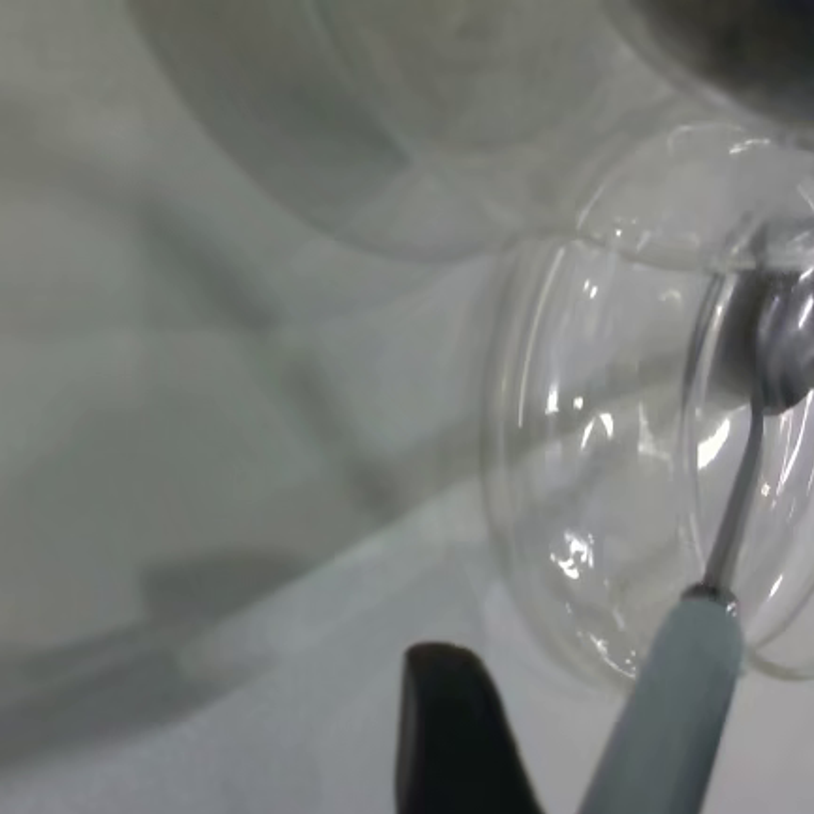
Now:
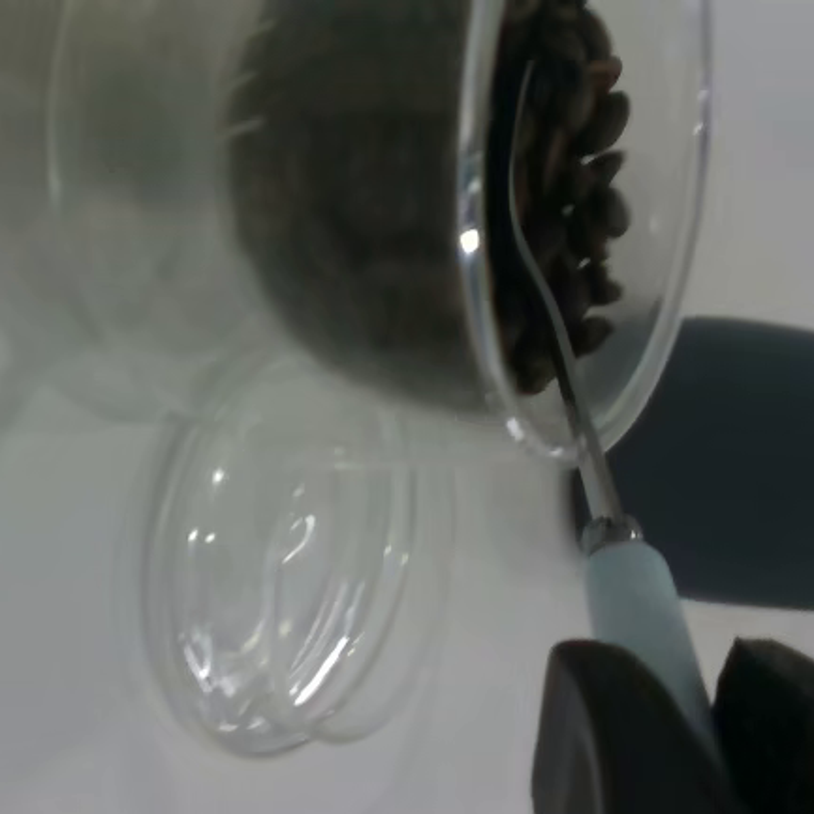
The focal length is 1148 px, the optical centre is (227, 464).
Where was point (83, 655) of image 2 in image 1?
[435, 570]
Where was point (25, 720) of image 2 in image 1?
[378, 668]
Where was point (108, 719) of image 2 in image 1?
[485, 636]
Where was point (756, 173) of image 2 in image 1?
out of view
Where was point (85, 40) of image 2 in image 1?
out of view
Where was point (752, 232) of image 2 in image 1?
out of view
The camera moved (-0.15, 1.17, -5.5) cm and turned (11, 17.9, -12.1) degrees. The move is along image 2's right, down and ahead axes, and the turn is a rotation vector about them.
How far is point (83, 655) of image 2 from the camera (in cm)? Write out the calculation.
Same point in image 1: (435, 570)
Lens distortion: small
Corrected for the turn = (435, 570) rotated by (-11, -17.9, 12.1) degrees = (24, 803)
Parallax in y = 803 - 655 = 148 px
Pixels from centre = 803 - 464 = 339 px
Depth = (focal length × move down - pixels from centre × move ahead) / parallax = (1148 × 1.17 - 339 × (-5.5)) / 148 = (1343.16 - (-1864.5)) / 148 = 3207.66 / 148 = 21.7 cm
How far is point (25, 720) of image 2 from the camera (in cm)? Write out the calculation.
Same point in image 1: (378, 668)
Lens distortion: small
Corrected for the turn = (378, 668) rotated by (-11, -17.9, 12.1) degrees = (-59, 901)
Parallax in y = 901 - 720 = 181 px
Pixels from centre = 901 - 464 = 437 px
Depth = (focal length × move down - pixels from centre × move ahead) / parallax = (1148 × 1.17 - 437 × (-5.5)) / 181 = (1343.16 - (-2403.5)) / 181 = 3746.66 / 181 = 20.7 cm
